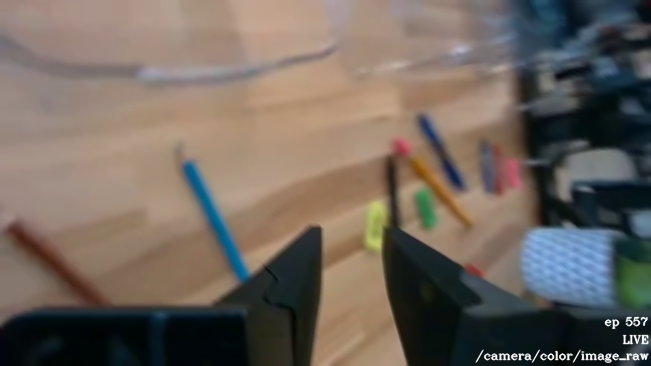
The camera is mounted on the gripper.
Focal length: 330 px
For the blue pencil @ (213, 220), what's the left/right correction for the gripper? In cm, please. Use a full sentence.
The lateral shift required before the jaws line up with the blue pencil @ (213, 220) is 9.8 centimetres to the left.

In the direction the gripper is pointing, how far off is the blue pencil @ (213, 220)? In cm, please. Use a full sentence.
Along the tool axis, the blue pencil @ (213, 220) sits beyond the tool tip by 12.9 centimetres.

